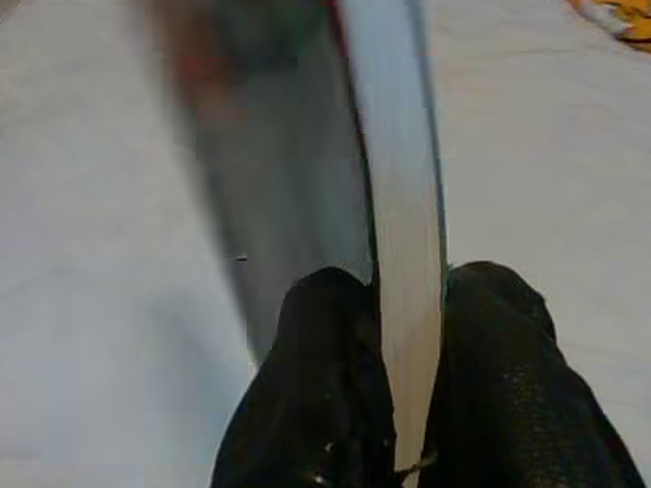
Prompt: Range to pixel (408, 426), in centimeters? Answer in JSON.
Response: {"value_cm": 7.3}

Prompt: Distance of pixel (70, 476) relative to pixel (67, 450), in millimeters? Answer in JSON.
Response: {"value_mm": 13}

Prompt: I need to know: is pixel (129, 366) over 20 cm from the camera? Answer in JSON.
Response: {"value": true}

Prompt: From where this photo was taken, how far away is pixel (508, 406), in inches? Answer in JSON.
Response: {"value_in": 2.5}

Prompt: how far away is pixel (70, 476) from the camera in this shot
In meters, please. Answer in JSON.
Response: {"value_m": 0.285}

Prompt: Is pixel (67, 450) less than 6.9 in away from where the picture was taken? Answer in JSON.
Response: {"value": false}

